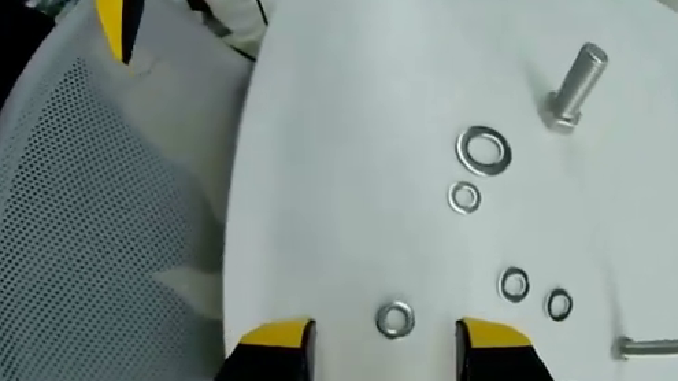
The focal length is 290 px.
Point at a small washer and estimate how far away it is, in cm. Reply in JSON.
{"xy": [396, 320], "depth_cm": 13.1}
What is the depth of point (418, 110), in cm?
18.1
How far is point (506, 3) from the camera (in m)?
0.238
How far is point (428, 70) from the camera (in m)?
0.196
